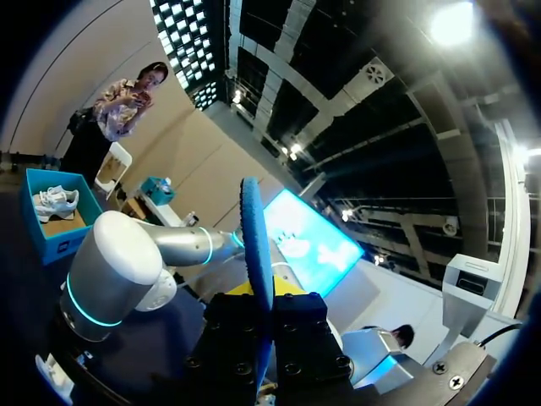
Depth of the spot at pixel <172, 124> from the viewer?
Roughly 2251 mm from the viewpoint.
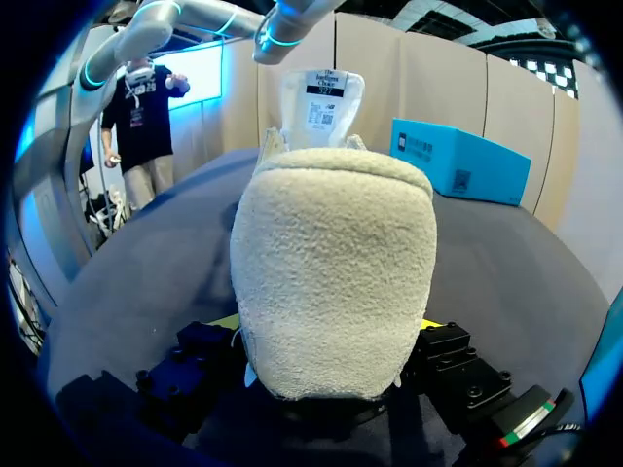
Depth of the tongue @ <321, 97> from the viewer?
Roughly 152 mm from the viewpoint.
